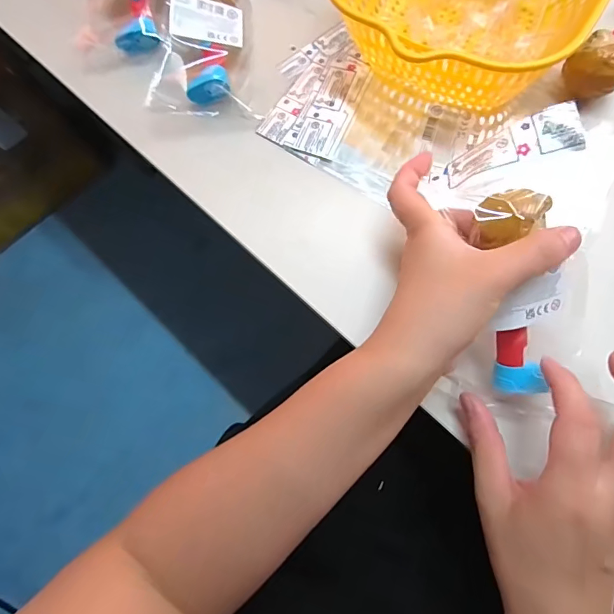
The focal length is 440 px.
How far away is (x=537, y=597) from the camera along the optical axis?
22.6 cm

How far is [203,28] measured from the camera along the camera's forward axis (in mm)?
370

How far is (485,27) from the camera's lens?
0.36 meters

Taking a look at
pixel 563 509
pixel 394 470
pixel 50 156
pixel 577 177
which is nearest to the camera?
pixel 563 509

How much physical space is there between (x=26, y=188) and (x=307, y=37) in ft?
3.49

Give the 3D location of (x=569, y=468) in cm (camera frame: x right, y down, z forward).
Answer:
(13.3, 8.1, 21.8)

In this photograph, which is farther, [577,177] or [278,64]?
[278,64]

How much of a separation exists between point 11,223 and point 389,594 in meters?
1.28

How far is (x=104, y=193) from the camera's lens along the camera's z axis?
127.0cm

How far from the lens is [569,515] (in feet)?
0.70

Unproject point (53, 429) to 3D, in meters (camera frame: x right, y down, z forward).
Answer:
(-0.701, 0.336, 1.306)

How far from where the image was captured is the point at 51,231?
1.29m

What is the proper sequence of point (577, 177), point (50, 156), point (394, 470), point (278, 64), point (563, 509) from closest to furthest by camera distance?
point (563, 509) → point (577, 177) → point (278, 64) → point (394, 470) → point (50, 156)

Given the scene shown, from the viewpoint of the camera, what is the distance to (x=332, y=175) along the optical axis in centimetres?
35.6

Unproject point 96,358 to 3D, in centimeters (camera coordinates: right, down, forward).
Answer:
(-60.8, 14.6, 134.6)

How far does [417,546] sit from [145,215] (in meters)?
1.14

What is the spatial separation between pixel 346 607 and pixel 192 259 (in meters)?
1.05

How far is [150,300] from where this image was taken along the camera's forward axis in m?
1.33

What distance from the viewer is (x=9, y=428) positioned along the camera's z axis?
130.0 centimetres

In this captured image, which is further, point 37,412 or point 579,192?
point 37,412

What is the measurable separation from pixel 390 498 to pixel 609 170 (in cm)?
34.6

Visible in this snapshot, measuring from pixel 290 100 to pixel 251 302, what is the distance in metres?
0.98

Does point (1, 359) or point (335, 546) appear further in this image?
point (1, 359)
